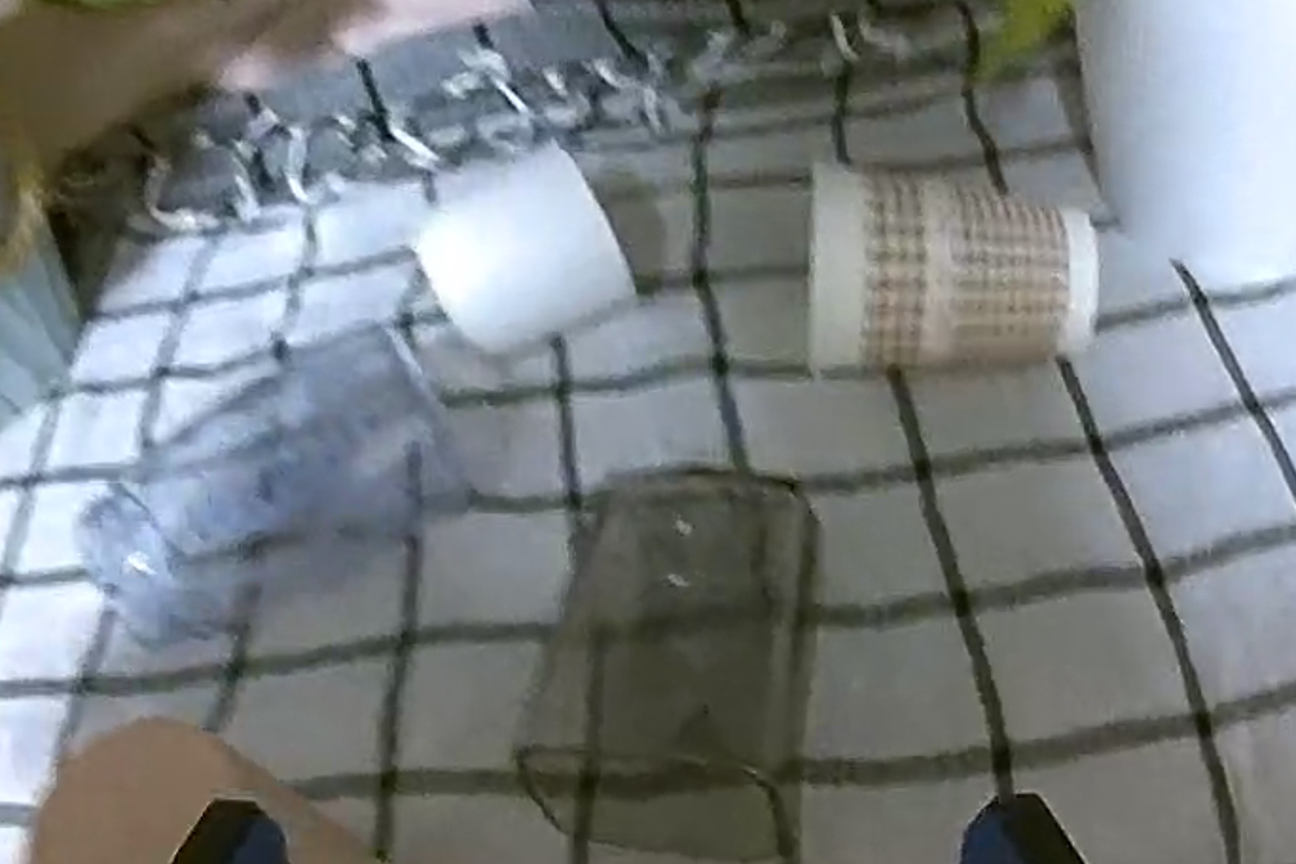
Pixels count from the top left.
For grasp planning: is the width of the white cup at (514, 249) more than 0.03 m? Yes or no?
yes
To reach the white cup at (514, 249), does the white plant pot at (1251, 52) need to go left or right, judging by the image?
left
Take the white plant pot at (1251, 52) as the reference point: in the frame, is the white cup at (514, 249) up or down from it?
down
